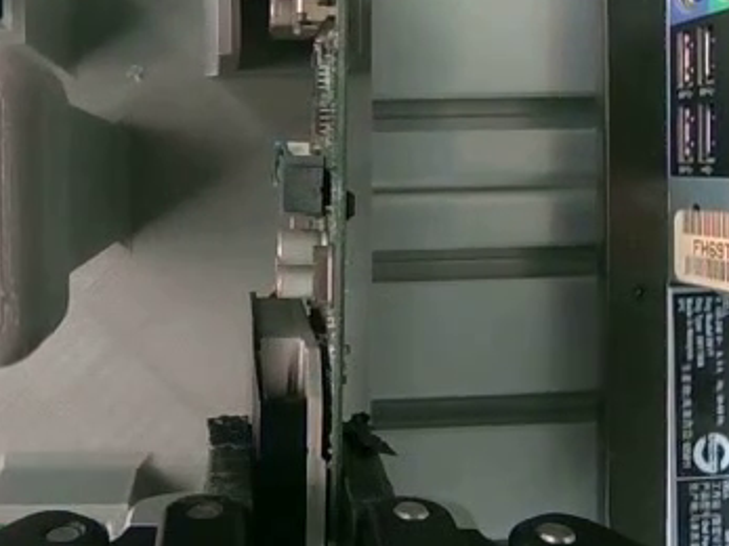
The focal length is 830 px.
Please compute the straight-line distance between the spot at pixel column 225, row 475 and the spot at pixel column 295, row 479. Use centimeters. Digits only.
1.5
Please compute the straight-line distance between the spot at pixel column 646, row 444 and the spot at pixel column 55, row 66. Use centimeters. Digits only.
17.6
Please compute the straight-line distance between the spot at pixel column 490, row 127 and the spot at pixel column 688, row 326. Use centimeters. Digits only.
7.0
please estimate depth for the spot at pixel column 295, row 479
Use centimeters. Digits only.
13.6
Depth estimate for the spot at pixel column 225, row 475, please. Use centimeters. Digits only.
12.5
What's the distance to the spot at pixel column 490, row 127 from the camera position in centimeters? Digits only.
22.2
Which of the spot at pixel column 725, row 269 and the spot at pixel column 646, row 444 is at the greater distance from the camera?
spot at pixel column 646, row 444
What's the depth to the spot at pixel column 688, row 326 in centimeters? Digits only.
22.0
